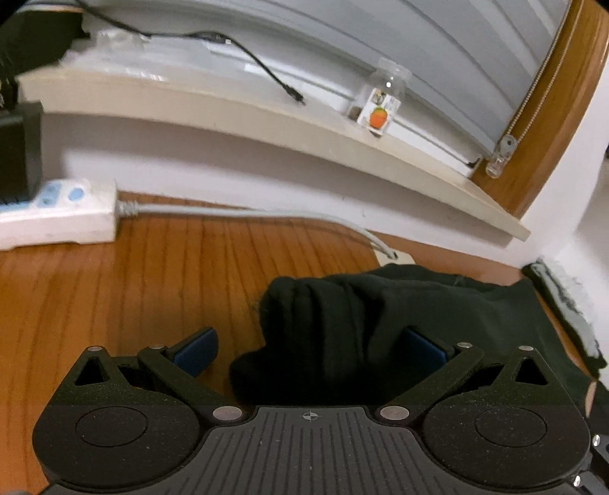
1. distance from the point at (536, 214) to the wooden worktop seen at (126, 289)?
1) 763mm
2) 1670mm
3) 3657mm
1) 763mm
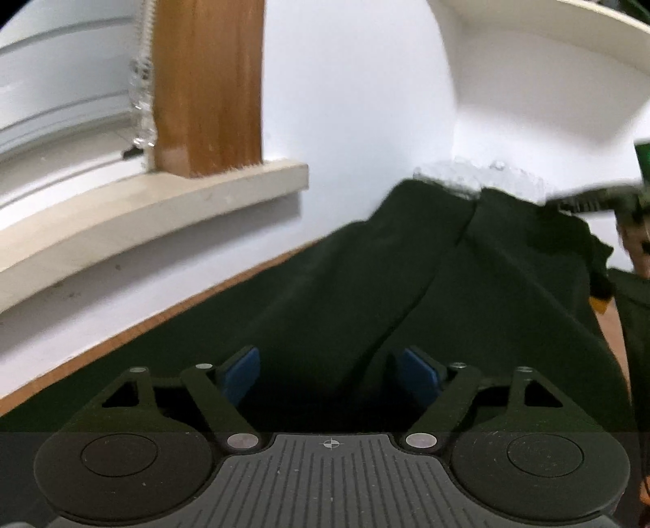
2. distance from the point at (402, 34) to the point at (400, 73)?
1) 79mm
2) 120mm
1) 79mm
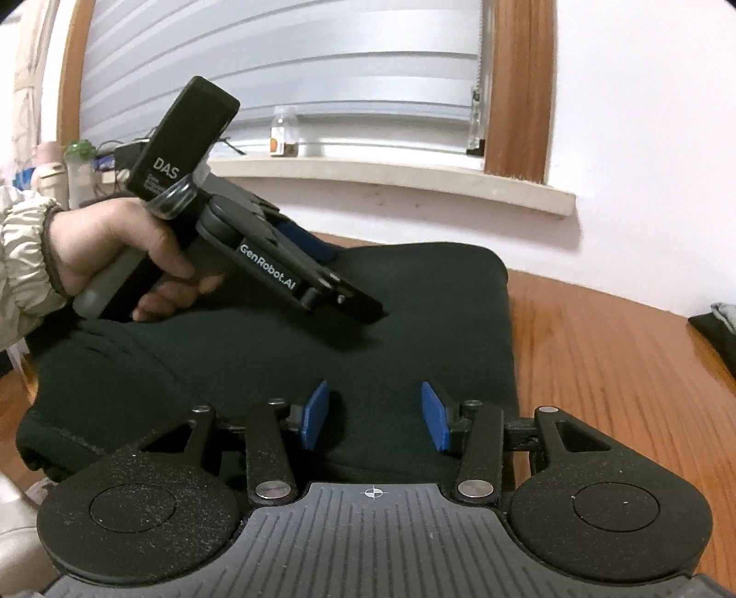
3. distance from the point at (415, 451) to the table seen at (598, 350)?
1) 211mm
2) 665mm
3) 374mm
1) 211mm
